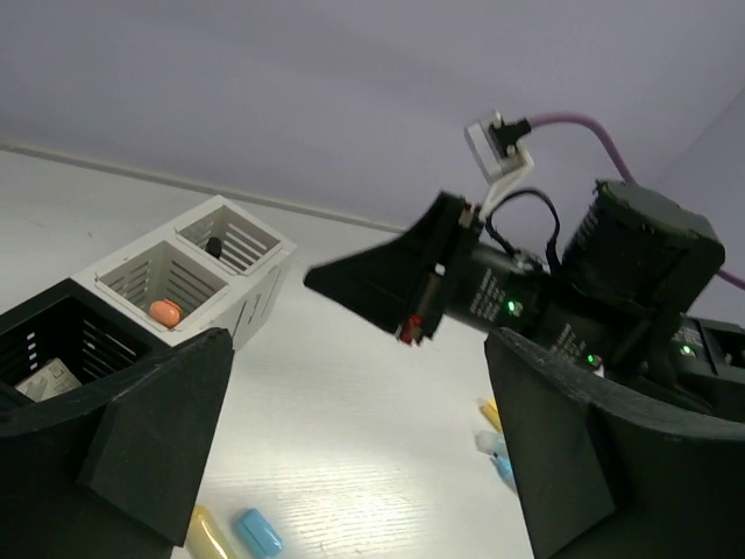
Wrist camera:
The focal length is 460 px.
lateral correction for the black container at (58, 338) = Left
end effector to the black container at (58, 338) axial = 10 centimetres
